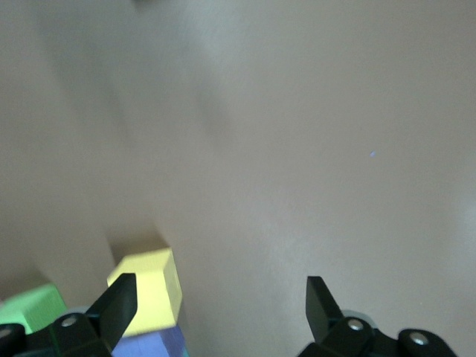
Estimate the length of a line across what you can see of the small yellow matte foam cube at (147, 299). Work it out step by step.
True size ~ 9.1 cm
Edges: (137, 254), (154, 330)
Size in the image = sqrt((154 - 137)**2 + (330 - 254)**2) = 78 px
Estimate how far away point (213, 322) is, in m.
0.375
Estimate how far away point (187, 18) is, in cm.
32.1
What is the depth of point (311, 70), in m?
0.338
